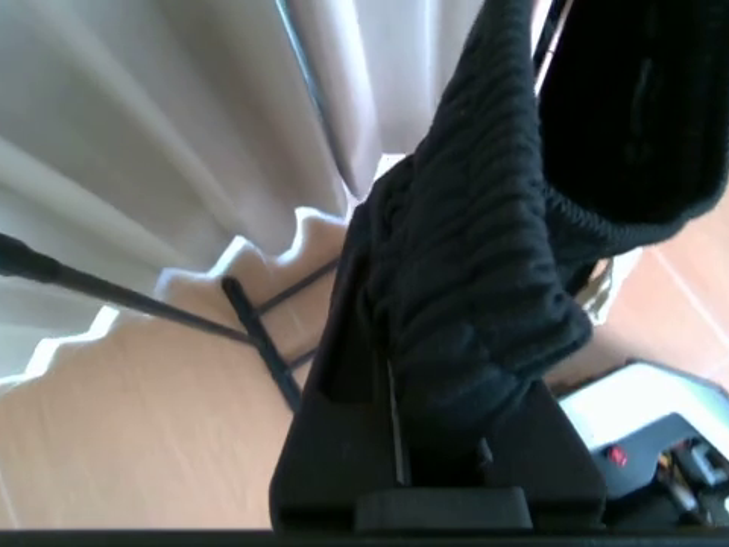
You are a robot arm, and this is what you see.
proximity winner the surface at (643, 423) vs the surface at (146, 34): The surface at (146, 34)
the surface at (277, 421) or the surface at (225, 105) in front: The surface at (225, 105)
sensor-to-surface at (261, 215) distance: 42.7 inches
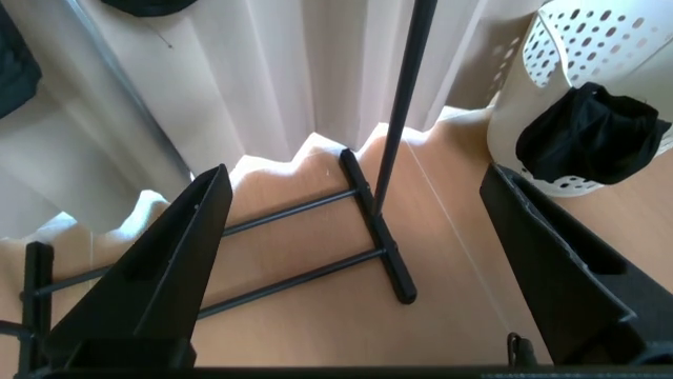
proximity winner the surface at (296, 27) vs the surface at (461, 117): The surface at (296, 27)
the surface at (322, 155) or the surface at (271, 75) in front: The surface at (271, 75)
sensor-to-surface at (660, 217) distance: 33.5 inches
